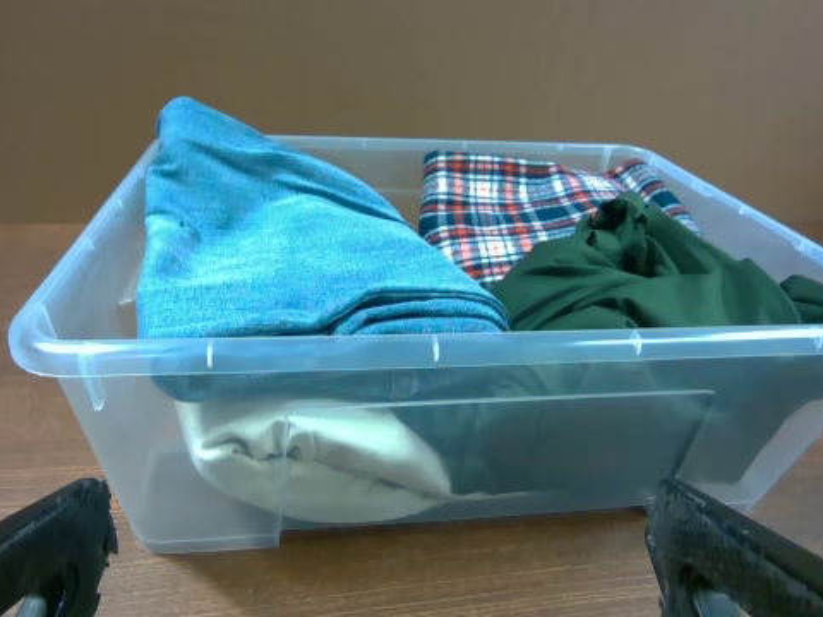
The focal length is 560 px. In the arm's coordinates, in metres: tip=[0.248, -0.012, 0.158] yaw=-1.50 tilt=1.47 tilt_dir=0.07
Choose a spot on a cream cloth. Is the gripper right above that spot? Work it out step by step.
Cream cloth: pixel (314, 463)
Spot straight below the gripper: below the image
Offset right in the image: about -0.024 m
Offset up in the image: about 0.102 m
Image right, in the arm's axes = (cos(yaw), sin(yaw)) = (cos(-1.50), sin(-1.50)) = (0.071, -0.997)
Image up, in the arm's axes = (-sin(yaw), cos(yaw)) = (0.997, 0.071)
Move = offset right * image right + offset up * image up = -0.024 * (0.071, -0.997) + 0.102 * (0.997, 0.071) = (0.100, 0.031) m
Goal = tip + move = (0.248, -0.012) + (0.100, 0.031) = (0.348, 0.019) m
Length of the move = sqrt(0.100^2 + 0.031^2) = 0.105 m
Lined up (within 0.02 m)? 0.105 >= 0.02, so no
